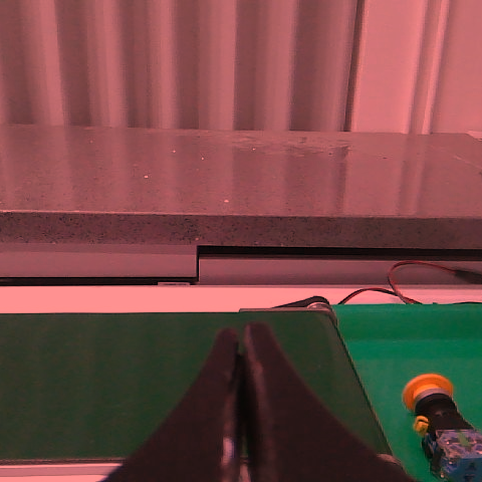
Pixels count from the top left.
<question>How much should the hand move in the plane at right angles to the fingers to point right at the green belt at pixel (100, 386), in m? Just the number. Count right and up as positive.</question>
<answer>[-0.090, -0.133]</answer>
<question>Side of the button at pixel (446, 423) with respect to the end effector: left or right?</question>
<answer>right</answer>
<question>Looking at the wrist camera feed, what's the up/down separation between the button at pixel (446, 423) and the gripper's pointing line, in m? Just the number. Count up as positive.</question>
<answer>-0.175</answer>
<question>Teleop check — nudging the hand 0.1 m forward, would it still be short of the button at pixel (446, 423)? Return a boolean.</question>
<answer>True</answer>
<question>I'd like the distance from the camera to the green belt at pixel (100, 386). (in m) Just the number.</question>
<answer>0.316</answer>
